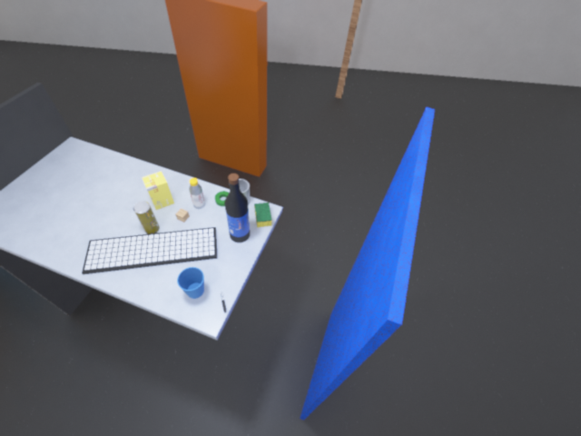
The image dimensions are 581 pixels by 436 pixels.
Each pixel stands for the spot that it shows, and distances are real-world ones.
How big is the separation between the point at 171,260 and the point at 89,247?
28.7cm

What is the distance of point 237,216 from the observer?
1.025 metres

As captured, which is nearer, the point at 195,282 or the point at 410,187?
the point at 410,187

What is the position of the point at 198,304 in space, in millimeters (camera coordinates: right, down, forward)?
(-292, 275, 1001)

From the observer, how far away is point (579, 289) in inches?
82.74

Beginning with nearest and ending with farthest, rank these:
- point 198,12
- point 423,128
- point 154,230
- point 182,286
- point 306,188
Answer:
point 423,128, point 182,286, point 154,230, point 198,12, point 306,188

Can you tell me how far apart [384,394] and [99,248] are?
4.971 feet

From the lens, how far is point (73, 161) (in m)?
1.342

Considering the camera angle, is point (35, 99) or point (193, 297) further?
point (35, 99)

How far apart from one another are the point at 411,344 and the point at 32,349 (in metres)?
2.065

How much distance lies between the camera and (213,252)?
43.32 inches

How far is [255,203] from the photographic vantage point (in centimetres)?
121.3

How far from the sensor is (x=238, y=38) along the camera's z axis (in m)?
1.733

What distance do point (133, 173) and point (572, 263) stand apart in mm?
2838

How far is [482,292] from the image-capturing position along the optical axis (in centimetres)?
204.3

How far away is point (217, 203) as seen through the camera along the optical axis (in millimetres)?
1237

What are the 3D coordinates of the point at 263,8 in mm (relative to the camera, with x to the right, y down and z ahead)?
(-141, -1100, 1657)
